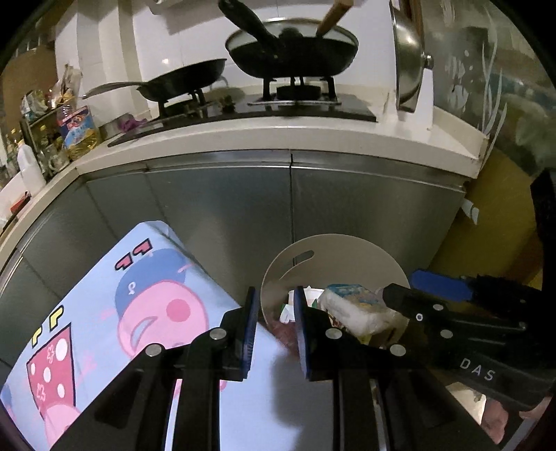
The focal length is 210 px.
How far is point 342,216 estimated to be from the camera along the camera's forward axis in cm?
41.8

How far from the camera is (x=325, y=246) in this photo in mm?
351

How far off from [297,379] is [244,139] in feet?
1.18

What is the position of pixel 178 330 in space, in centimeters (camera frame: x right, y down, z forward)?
(-11.2, 10.7, 21.1)

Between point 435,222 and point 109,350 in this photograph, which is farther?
point 435,222

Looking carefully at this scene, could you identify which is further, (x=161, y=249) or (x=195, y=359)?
(x=161, y=249)

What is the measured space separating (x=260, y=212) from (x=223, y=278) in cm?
34.4

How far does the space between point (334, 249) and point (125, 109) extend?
116.5 cm

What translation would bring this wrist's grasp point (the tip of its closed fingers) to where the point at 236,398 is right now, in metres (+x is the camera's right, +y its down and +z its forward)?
(-0.037, 0.120, 0.031)

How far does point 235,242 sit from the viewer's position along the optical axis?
0.56 metres

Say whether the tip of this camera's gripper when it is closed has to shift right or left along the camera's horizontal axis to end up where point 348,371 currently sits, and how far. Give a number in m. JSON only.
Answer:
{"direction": "right", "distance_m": 0.024}

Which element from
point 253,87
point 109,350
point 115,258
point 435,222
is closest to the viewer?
point 109,350

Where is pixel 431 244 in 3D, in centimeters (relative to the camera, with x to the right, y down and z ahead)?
(36.5, 1.5, 40.0)

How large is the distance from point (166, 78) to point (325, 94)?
444 mm

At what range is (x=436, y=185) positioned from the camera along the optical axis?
1.006 ft

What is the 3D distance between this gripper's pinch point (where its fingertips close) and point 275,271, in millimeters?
188

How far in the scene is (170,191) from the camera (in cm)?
48.3

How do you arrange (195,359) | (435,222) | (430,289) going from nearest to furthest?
1. (195,359)
2. (430,289)
3. (435,222)

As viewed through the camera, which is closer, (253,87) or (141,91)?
(141,91)

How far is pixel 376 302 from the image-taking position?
238 millimetres

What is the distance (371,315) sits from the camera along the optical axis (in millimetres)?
212

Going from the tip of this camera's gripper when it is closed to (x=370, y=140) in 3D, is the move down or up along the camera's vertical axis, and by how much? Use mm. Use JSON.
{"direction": "up", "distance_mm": 191}

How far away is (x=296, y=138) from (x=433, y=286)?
0.950 feet

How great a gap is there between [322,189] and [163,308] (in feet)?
1.08

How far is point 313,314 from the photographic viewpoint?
3.76 inches

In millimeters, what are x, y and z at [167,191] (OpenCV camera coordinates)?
(-274, -120, 484)

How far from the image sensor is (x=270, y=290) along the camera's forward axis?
308mm
